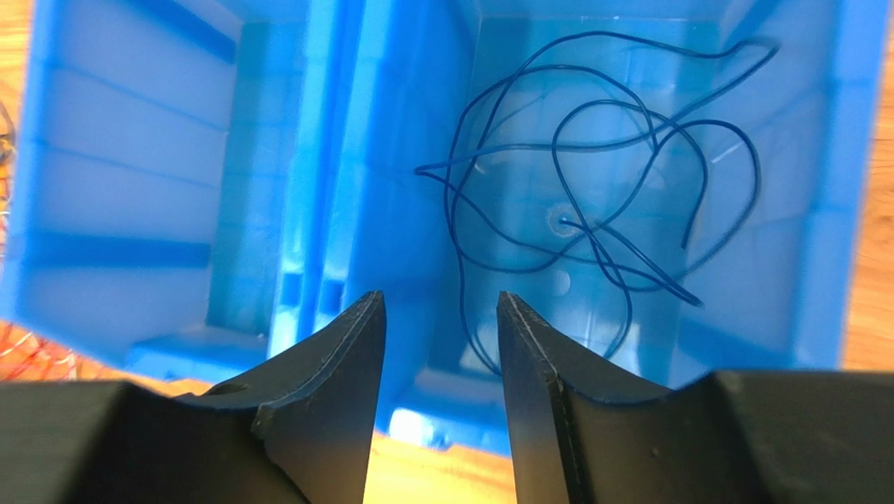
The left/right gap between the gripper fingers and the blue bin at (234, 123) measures 5 inches to the left.
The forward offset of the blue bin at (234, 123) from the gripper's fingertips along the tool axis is 7 inches.
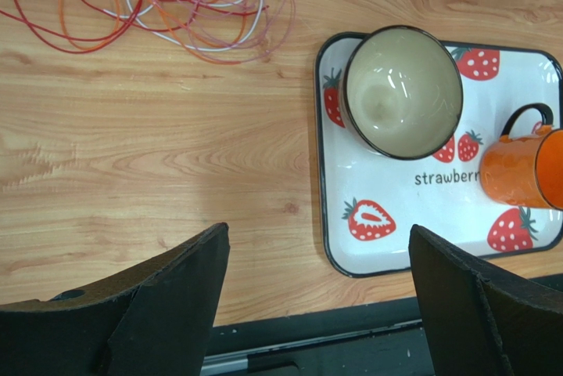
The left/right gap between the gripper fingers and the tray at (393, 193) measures 3 inches to the right.
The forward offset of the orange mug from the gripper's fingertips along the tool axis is 8 inches.
